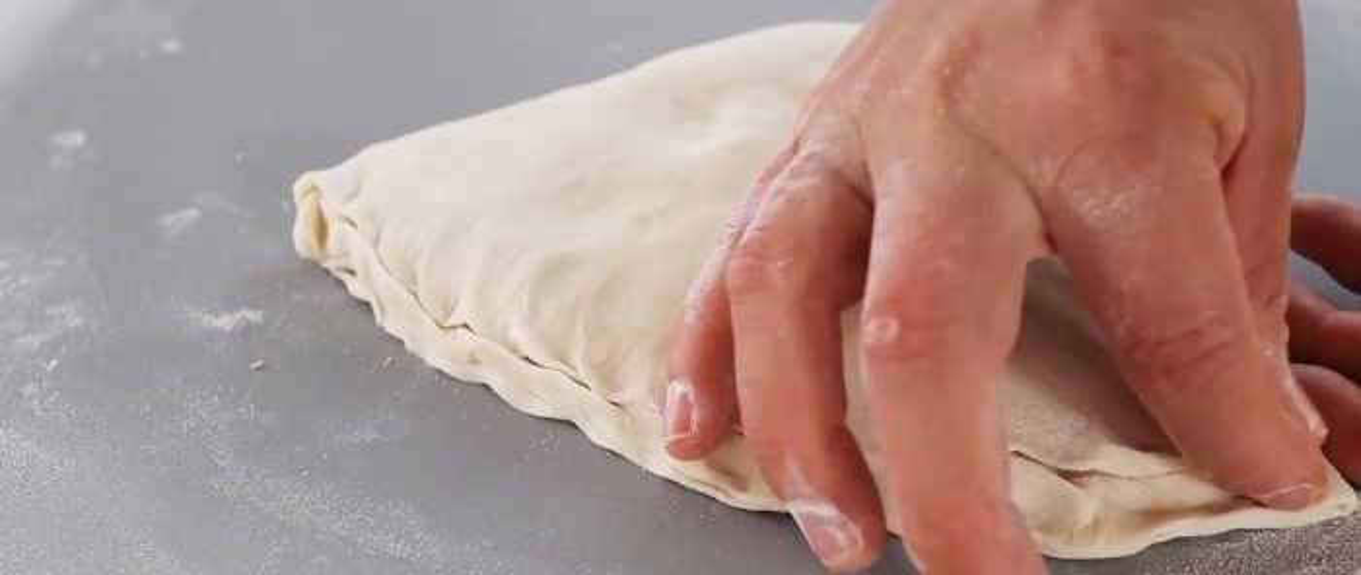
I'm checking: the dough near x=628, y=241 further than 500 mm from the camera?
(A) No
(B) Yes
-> A
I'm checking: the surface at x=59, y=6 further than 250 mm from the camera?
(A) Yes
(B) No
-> A
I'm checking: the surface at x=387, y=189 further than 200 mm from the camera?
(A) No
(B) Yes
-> B
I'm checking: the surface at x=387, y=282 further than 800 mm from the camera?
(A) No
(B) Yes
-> A
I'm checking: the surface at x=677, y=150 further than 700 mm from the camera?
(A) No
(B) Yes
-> A
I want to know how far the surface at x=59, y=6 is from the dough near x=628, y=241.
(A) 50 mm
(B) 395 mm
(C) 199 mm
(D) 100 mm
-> C
